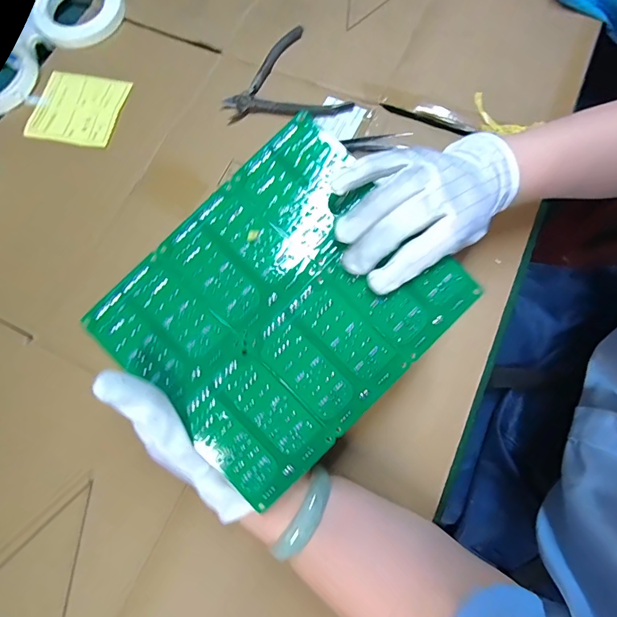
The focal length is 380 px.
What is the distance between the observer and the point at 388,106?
0.443m

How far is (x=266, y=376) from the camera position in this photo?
25.7cm

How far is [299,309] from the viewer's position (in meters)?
0.258

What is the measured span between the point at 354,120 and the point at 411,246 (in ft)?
0.867

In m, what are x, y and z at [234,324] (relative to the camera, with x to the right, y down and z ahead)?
(-0.049, 0.010, 0.257)

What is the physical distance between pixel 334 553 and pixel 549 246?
1003 mm

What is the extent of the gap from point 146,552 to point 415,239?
0.338 metres

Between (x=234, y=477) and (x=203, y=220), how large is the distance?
0.173m

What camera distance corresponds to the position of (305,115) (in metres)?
0.265

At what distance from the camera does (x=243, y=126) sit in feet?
1.443

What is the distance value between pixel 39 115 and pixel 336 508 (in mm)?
545

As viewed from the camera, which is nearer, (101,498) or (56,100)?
(101,498)

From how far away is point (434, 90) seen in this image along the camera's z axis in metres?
0.441

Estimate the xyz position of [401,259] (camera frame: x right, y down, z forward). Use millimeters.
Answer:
(60, -31, 247)

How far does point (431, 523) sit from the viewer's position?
1.016 feet

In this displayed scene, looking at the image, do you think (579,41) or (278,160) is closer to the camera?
(278,160)

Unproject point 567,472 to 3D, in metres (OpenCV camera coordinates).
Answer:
(0.199, 0.126, 0.296)

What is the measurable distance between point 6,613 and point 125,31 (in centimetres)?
67.8

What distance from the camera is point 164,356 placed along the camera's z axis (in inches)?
10.12

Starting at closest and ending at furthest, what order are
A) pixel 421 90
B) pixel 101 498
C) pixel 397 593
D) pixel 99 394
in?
pixel 99 394
pixel 397 593
pixel 101 498
pixel 421 90

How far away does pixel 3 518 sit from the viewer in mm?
338

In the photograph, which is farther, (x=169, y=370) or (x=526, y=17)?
(x=526, y=17)

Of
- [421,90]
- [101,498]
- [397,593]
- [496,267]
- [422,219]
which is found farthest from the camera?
[421,90]
